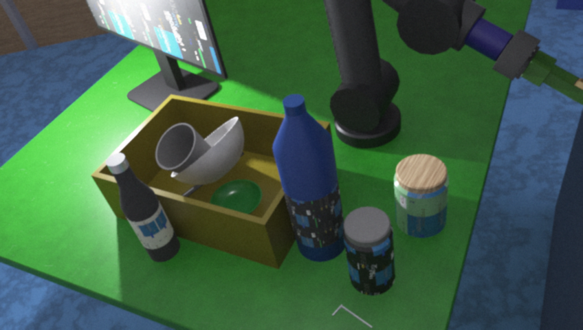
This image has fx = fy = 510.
distance from camera to the bottle at 144,212 ... 842mm
the bowl at 216,155 z-depth ... 880mm
the jar at 369,250 depth estimate ... 724mm
camera depth of the spot at pixel 131,120 ... 1278mm
the bowl at 216,155 to the jar at 369,250 straight line ... 318mm
estimated depth of the spot at pixel 425,205 ... 809mm
